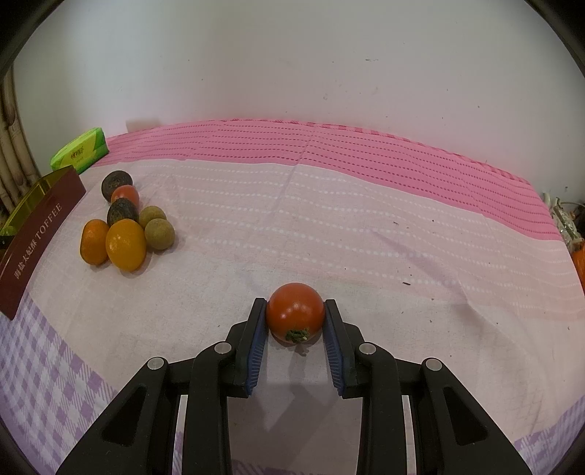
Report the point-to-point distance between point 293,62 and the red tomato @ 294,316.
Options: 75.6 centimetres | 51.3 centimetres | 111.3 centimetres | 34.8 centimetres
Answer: 34.8 centimetres
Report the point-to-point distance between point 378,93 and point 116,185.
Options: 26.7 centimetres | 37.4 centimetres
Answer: 37.4 centimetres
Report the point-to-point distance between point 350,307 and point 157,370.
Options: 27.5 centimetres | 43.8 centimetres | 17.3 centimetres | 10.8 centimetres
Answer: 10.8 centimetres
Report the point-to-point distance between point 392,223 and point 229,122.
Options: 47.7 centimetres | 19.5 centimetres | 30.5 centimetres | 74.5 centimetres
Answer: 30.5 centimetres
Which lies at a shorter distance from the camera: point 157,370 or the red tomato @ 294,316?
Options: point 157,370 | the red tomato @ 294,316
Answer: point 157,370
